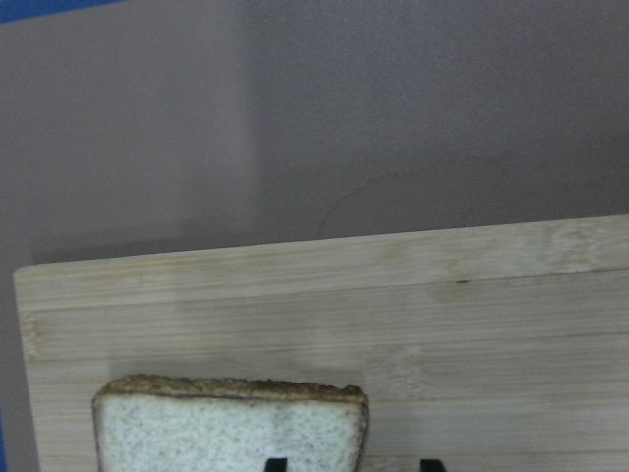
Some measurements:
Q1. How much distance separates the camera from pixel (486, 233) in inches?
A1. Estimated at 6.6 inches.

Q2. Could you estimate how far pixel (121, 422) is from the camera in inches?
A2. 7.2 inches from the camera.

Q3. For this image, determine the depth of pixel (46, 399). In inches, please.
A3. I'd say 8.0 inches.

